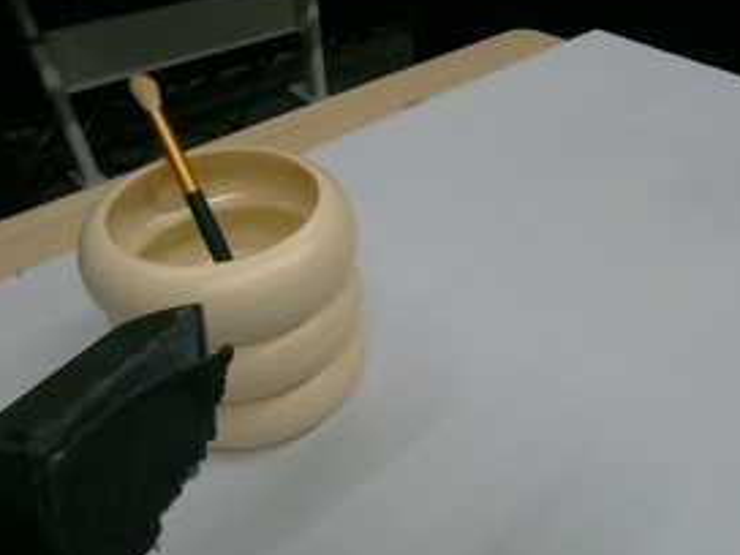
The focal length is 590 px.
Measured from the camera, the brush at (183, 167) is 25.1 cm away.
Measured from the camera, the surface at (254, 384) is 23.0 cm away.
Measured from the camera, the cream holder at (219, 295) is 20.6 cm away.
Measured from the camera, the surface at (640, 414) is 26.6 cm away.
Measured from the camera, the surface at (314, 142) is 50.7 cm away.
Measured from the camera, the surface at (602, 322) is 31.1 cm away.
